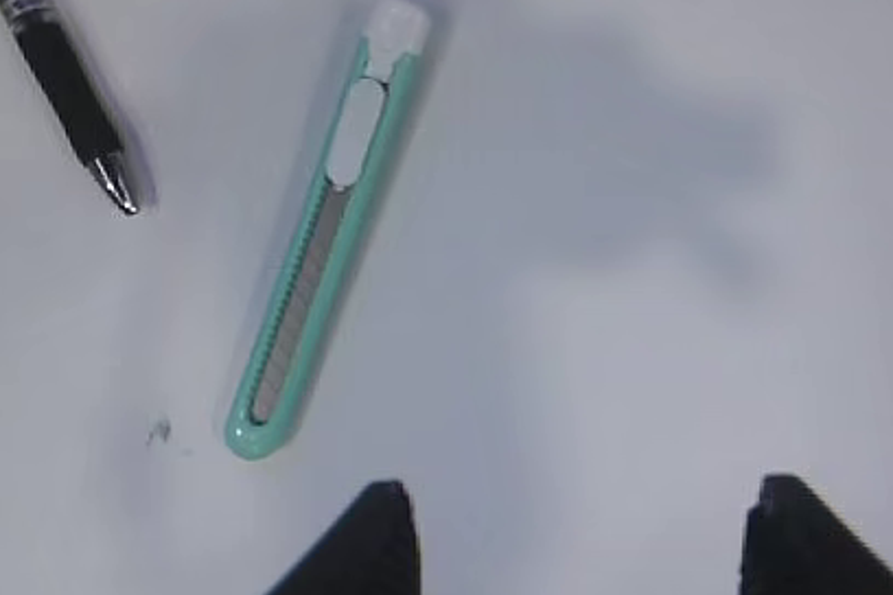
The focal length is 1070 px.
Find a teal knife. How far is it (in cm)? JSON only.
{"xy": [325, 228], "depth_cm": 28.2}
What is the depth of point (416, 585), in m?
0.113
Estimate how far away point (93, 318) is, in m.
0.295
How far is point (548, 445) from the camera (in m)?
0.292
